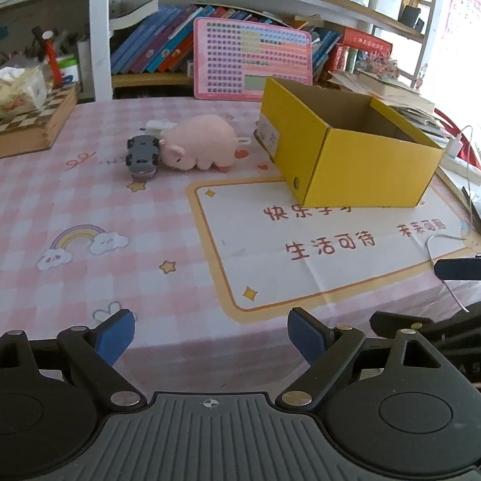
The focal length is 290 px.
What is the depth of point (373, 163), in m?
0.332
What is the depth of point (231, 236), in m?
0.325
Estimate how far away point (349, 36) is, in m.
0.666
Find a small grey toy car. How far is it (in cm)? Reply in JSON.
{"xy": [143, 156], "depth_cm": 36.1}
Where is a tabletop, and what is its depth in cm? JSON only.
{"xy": [16, 270], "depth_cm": 26.4}
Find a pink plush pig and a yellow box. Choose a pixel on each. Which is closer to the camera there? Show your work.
Pink plush pig: at (200, 146), depth ≈ 37.7 cm
Yellow box: at (360, 168), depth ≈ 33.6 cm
Comparison: 33.6 < 37.7
Closer to the camera: yellow box
